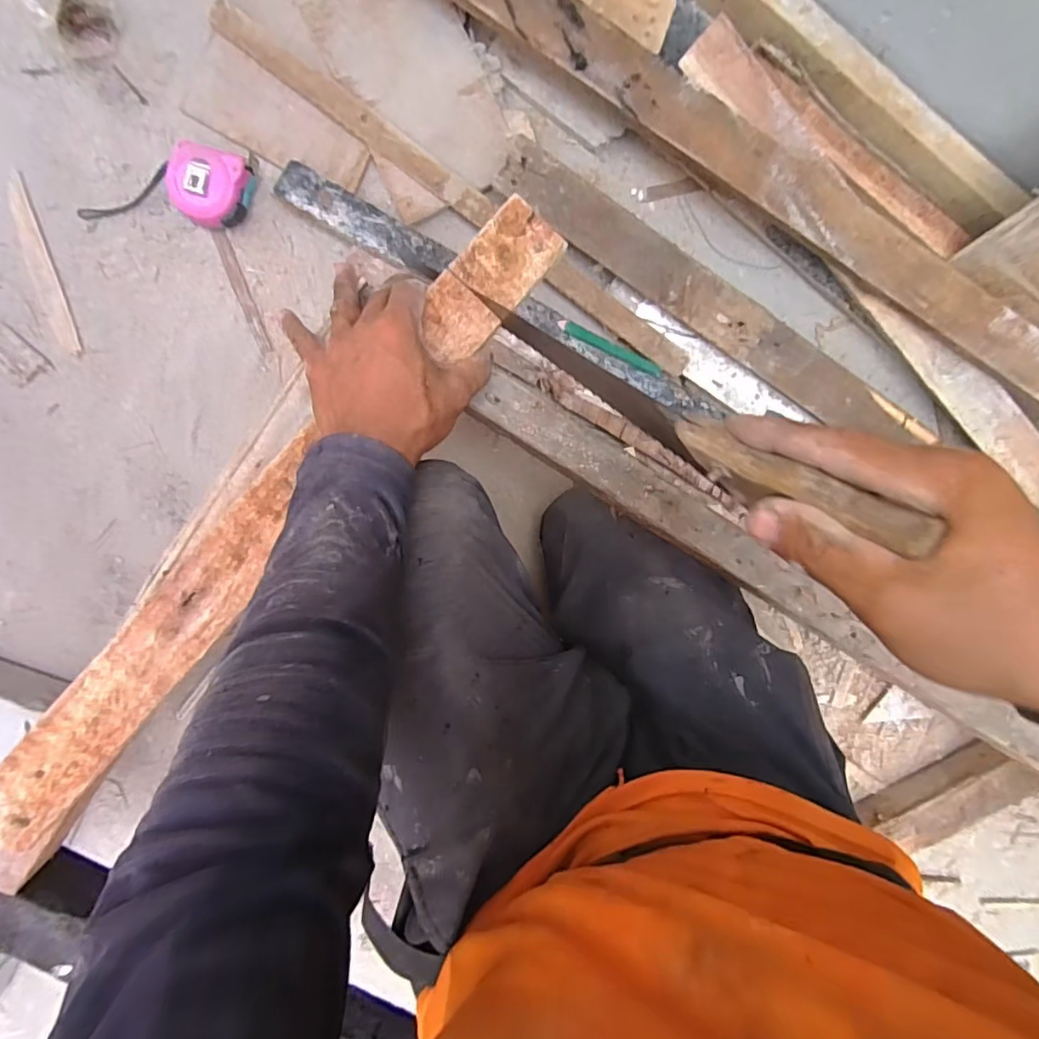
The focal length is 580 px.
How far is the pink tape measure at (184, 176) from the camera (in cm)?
61.2
